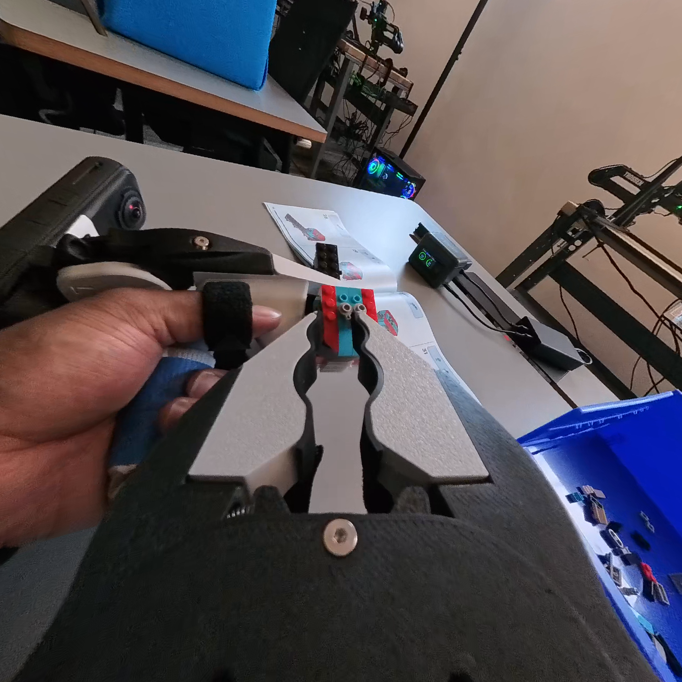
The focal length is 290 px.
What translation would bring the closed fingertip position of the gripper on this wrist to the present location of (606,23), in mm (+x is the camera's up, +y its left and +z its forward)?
(1966, -1661, 1635)

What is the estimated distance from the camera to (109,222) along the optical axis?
6.72 inches

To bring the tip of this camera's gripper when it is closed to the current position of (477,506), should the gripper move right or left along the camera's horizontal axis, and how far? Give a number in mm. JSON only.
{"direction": "right", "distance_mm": 30}

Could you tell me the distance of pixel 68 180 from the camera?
158 millimetres

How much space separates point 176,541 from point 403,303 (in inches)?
13.48

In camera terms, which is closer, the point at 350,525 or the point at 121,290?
the point at 350,525

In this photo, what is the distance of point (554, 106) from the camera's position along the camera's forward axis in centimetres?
204.7

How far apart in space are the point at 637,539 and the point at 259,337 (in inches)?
17.17

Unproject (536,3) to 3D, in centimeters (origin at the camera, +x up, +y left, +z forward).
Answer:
(236.7, -137.0, 200.8)

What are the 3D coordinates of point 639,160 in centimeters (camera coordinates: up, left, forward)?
(114.0, -188.1, 180.3)

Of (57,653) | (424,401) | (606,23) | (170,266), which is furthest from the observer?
(606,23)

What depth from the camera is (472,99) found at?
2.414m

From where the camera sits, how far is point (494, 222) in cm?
247.7

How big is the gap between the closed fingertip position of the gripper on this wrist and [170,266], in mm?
85

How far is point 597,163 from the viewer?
6.382ft

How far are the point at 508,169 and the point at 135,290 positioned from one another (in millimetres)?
2978

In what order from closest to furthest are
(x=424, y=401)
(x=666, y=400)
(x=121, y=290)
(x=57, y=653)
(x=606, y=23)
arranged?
(x=57, y=653) → (x=424, y=401) → (x=121, y=290) → (x=666, y=400) → (x=606, y=23)

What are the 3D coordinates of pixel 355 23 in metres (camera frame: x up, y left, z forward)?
(2.278, -0.101, 2.053)

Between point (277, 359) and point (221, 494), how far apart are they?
1.84 inches

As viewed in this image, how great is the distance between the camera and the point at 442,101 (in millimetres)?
2597

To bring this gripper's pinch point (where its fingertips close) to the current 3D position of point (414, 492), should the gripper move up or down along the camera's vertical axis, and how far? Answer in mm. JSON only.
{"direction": "down", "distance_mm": 47}

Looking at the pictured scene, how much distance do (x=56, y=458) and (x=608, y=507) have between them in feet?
1.552

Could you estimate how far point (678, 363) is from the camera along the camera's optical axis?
5.113 ft

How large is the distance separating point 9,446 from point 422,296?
0.434 metres

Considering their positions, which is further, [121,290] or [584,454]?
[584,454]

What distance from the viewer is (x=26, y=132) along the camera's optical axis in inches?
11.76

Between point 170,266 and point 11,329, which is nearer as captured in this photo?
point 11,329
